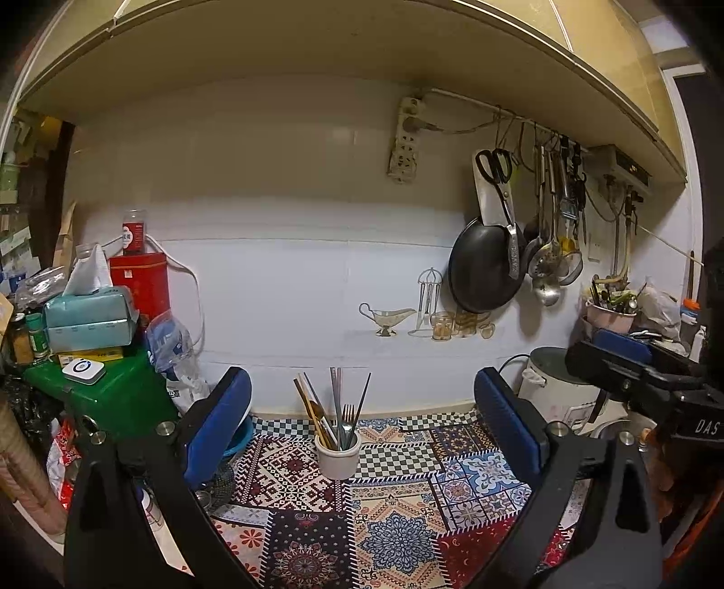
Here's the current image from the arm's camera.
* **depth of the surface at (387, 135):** 53 cm
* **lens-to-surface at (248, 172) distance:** 51 cm
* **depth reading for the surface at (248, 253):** 55 cm
